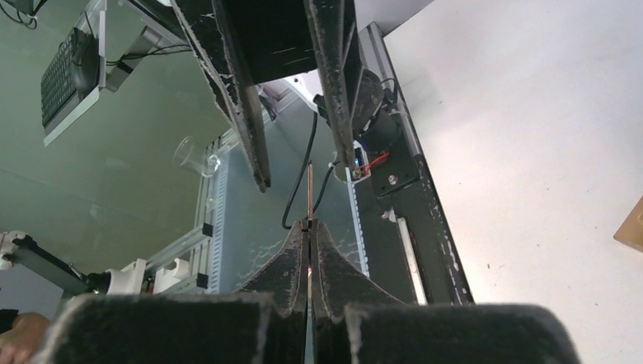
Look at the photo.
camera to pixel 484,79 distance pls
Approx. 50.9 cm.
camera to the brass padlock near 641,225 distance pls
Approx. 31.6 cm.
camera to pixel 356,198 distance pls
Approx. 56.6 cm.
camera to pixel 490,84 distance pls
Approx. 49.8 cm.
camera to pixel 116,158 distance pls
Approx. 124.6 cm.
